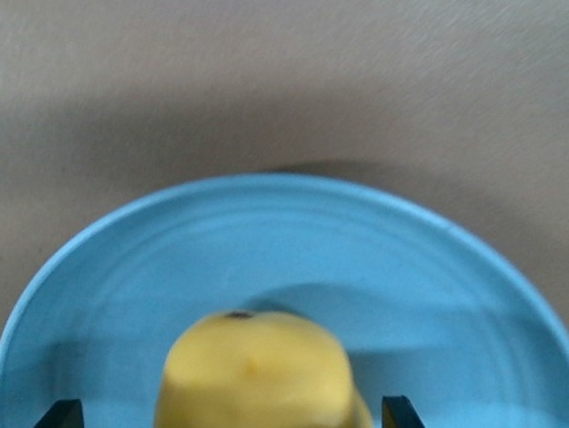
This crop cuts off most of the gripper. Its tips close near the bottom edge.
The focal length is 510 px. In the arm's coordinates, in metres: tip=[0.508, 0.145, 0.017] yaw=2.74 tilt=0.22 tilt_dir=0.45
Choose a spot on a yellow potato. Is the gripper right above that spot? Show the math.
Yellow potato: at (262, 427)
Where the gripper would land: (234, 414)
Error right in the picture ≈ 0.013 m
Error up in the picture ≈ 0.013 m (as if seen from straight overhead; perspective puts the point's pixel below the landing spot)
Picture right, in the arm's axes = (cos(yaw), sin(yaw)) = (cos(2.74), sin(2.74)) = (-0.920, 0.391)
Picture up, in the arm's axes = (-sin(yaw), cos(yaw)) = (-0.391, -0.920)
Move = error right × picture right + error up × picture up = 0.013 × (-0.920, 0.391) + 0.013 × (-0.391, -0.920) = (-0.017, -0.007) m
New position = tip + move = (0.508, 0.145) + (-0.017, -0.007) = (0.491, 0.138) m
Length of the move = √((-0.017)² + (-0.007)²) = 0.018 m
Lined up (within 0.02 m)? 0.018 < 0.02, so yes
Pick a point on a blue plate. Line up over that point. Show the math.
Blue plate: at (441, 324)
Where the gripper would land: (234, 414)
Error right in the picture ≈ 0.065 m
Error up in the picture ≈ 0.028 m
Picture right, in the arm's axes = (cos(yaw), sin(yaw)) = (cos(2.74), sin(2.74)) = (-0.920, 0.391)
Picture up, in the arm's axes = (-sin(yaw), cos(yaw)) = (-0.391, -0.920)
Move = error right × picture right + error up × picture up = 0.065 × (-0.920, 0.391) + 0.028 × (-0.391, -0.920) = (-0.071, 0.000) m
New position = tip + move = (0.508, 0.145) + (-0.071, 0.000) = (0.437, 0.145) m
Length of the move = √((-0.071)² + 0.000²) = 0.071 m
Already lined up (within 0.02 m)? 0.071 ≥ 0.02, so no
